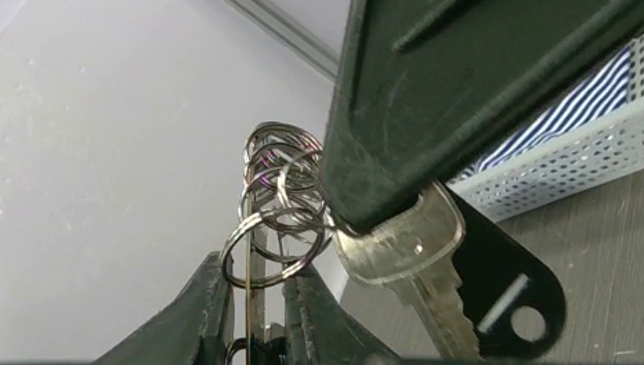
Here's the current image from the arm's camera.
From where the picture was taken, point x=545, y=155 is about 20.7 inches away.
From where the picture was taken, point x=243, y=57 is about 35.0 inches away.
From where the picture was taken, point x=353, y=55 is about 4.6 inches away.
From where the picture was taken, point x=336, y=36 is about 36.1 inches away.
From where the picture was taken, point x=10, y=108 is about 27.6 inches away.
